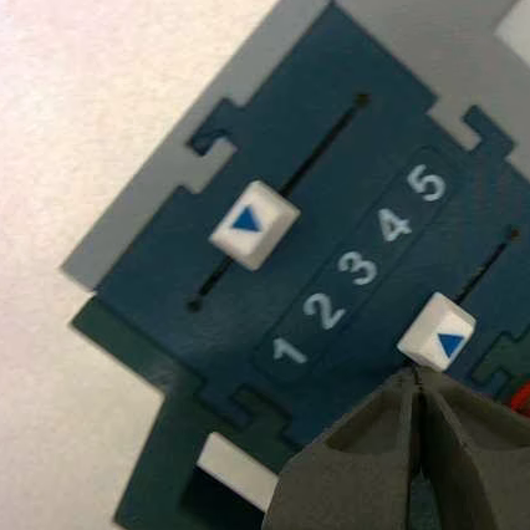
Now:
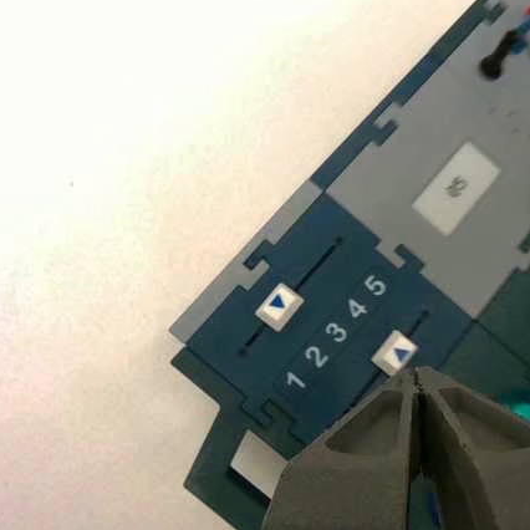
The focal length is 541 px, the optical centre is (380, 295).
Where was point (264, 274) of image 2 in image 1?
[226, 163]
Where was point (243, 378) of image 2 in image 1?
[198, 350]
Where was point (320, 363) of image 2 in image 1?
[330, 323]
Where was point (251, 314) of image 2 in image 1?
[205, 239]
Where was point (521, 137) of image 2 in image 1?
out of view
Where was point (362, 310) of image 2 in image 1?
[403, 228]
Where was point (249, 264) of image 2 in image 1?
[198, 145]
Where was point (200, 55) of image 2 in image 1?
out of view
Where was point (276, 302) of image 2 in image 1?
[245, 222]
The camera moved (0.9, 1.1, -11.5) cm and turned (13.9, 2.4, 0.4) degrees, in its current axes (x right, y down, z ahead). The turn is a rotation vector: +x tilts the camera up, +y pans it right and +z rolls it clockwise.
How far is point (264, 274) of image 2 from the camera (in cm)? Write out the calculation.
Same point in image 1: (226, 163)
Lens distortion: small
With the camera's turn undone = (226, 163) rotated by (-13.9, -2.4, -0.4) degrees = (205, 297)
Shift in x = 205 - 264 = -59 px
Pixels from centre = 205 - 380 = -175 px
Depth = (focal length × move right - pixels from centre × move ahead) / shift = (541 × 0.9 - (-175) × (-11.5)) / (-59) = (486.9 - 2012.5) / (-59) = -1525.6 / (-59) = 25.9 cm
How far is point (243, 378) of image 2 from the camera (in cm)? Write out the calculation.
Same point in image 1: (198, 350)
Lens distortion: small
With the camera's turn undone = (198, 350) rotated by (-13.9, -2.4, -0.4) degrees = (162, 492)
Shift in y = 492 - 378 = 114 px
Pixels from centre = 492 - 295 = 197 px
Depth = (focal length × move down - pixels from centre × move ahead) / shift = (541 × 1.1 - 197 × (-11.5)) / 114 = (595.1 - (-2265.5)) / 114 = 2860.6 / 114 = 25.1 cm
